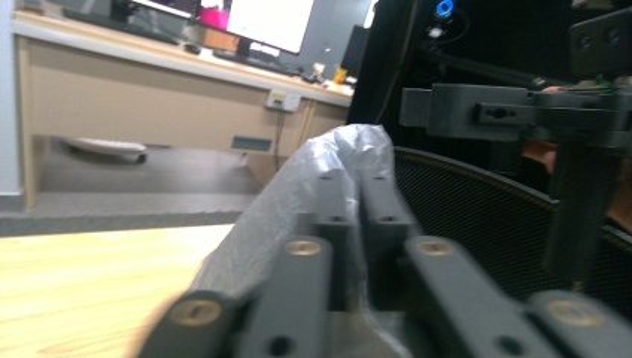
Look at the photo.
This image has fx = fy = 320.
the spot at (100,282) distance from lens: 38.5 centimetres
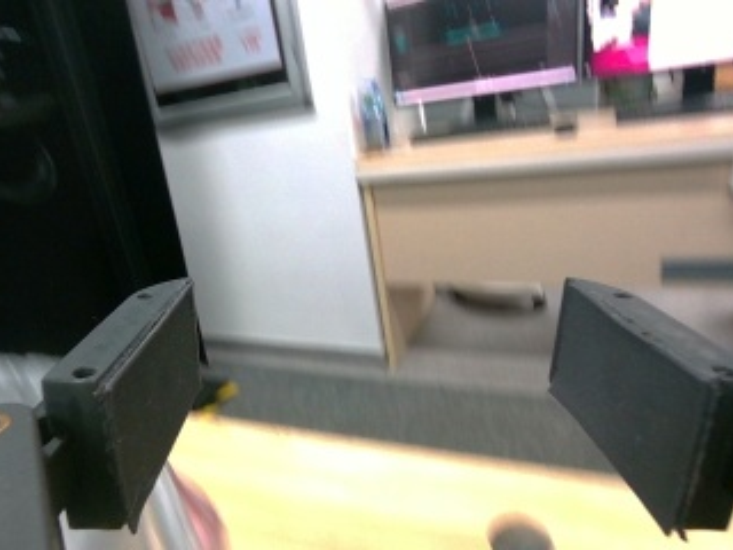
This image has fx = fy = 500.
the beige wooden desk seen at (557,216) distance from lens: 137.9 centimetres
